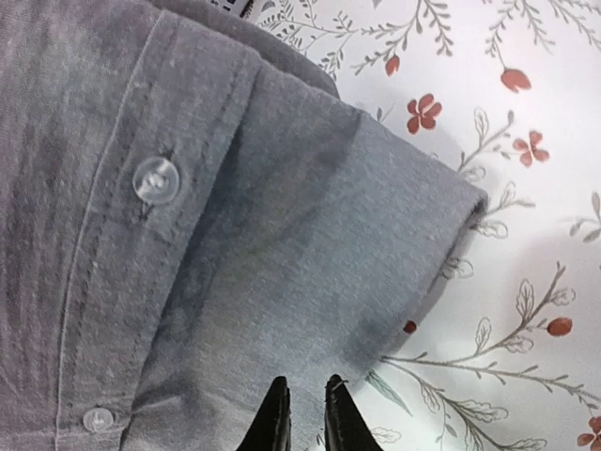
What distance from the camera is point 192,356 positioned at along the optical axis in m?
0.090

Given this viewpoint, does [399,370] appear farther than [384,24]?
No

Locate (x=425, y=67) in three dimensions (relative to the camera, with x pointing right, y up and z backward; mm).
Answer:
(51, 64, -115)

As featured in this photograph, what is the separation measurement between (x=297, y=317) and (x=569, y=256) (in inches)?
3.52

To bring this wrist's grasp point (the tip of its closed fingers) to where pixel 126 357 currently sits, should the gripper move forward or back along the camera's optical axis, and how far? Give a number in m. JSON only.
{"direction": "back", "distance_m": 0.026}

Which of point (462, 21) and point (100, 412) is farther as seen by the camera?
point (462, 21)

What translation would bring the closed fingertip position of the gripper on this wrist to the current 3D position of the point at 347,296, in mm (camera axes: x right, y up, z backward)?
(14, 28, -11)

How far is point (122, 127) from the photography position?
0.191 feet

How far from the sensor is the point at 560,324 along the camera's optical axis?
0.069 meters

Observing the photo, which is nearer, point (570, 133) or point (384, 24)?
point (570, 133)

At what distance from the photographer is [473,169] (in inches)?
3.84

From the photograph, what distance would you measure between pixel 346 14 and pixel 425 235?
0.441 ft

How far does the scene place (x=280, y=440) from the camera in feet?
0.200

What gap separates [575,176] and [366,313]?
82mm

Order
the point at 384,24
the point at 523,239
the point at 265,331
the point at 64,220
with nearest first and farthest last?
the point at 64,220 → the point at 523,239 → the point at 265,331 → the point at 384,24

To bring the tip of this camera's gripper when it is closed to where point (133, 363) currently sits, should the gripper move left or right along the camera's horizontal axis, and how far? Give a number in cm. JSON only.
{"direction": "left", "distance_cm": 4.5}

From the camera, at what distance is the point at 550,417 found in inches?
2.52

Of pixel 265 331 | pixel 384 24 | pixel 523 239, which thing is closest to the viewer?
pixel 523 239

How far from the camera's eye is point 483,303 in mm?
89

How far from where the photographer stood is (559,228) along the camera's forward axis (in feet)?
0.243

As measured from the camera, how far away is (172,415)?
88 mm

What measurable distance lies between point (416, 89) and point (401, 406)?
0.409 ft

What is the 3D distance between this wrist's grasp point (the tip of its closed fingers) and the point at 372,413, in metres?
0.041

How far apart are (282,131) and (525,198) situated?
0.077 metres

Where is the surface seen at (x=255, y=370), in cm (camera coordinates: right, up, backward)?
(-1.6, -5.2, -10.5)

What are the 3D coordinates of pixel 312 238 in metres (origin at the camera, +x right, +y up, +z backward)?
(0.003, -0.005, -0.102)

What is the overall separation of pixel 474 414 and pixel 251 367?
0.260 feet
